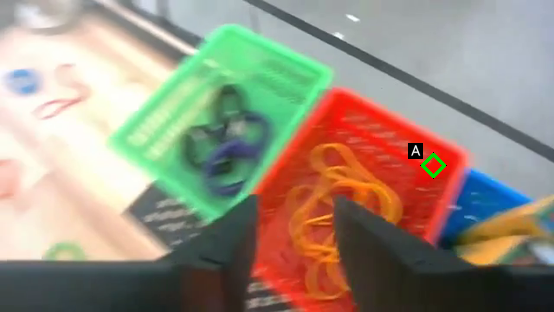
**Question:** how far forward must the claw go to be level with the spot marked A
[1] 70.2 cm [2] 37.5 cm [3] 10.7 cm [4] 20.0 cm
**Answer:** [3] 10.7 cm

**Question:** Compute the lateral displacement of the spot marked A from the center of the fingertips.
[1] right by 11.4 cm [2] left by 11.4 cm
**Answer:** [1] right by 11.4 cm

